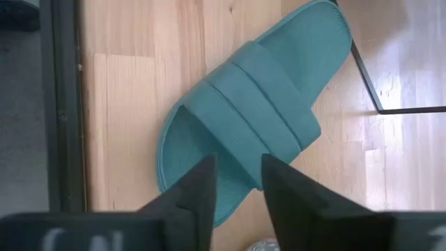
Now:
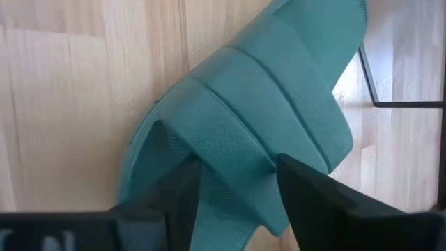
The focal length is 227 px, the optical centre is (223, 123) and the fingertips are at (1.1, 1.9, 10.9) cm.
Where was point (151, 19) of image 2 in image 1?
[182, 45]
